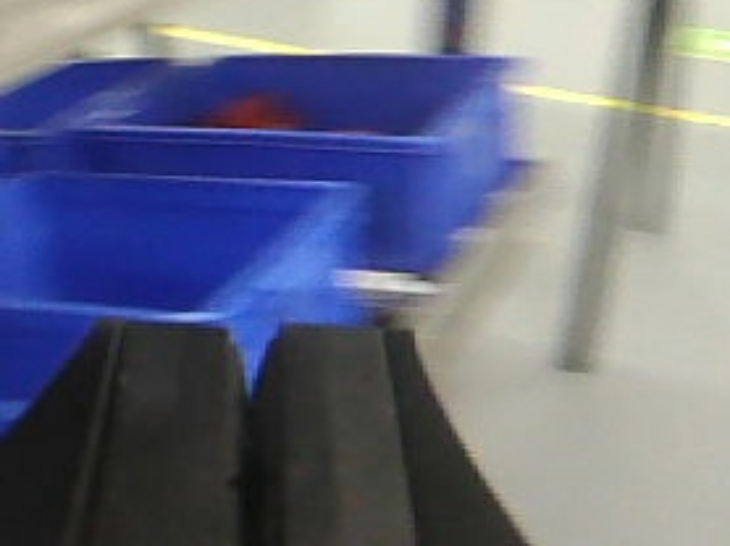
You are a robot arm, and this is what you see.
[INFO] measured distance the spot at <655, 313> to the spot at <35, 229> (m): 1.7
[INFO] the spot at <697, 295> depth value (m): 2.9
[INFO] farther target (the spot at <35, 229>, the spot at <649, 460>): spot at <649, 460>
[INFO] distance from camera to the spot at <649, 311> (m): 2.8
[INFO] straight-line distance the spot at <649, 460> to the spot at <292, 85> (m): 1.0
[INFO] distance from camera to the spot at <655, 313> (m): 2.8
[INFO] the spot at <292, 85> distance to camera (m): 1.7
